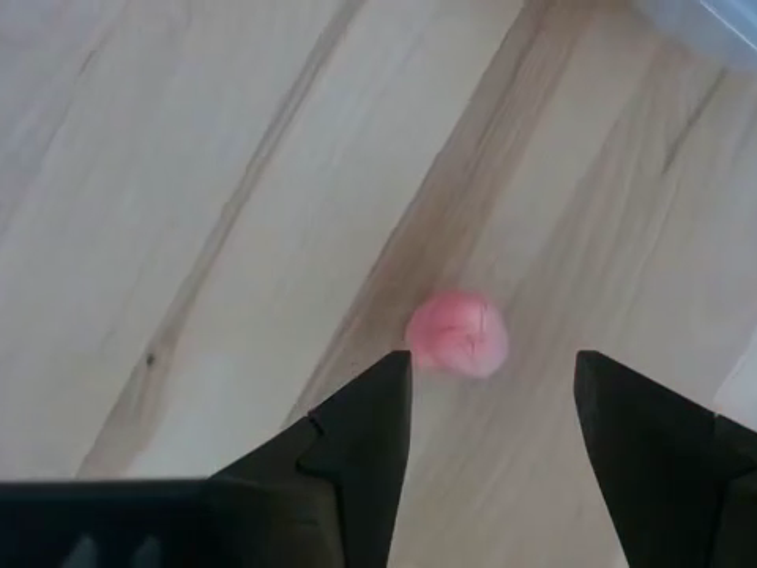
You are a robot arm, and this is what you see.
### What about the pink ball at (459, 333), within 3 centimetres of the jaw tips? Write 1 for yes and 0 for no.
0

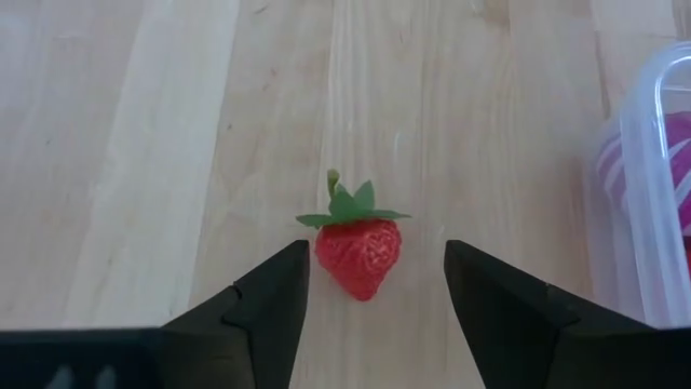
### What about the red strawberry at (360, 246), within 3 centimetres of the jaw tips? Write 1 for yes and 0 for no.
1

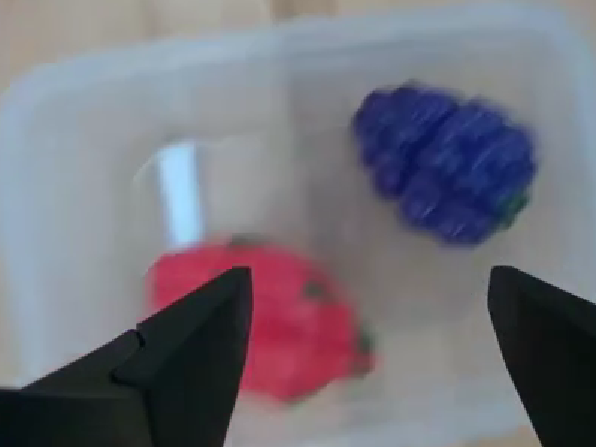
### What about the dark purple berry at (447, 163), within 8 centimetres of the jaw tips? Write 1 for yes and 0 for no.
1

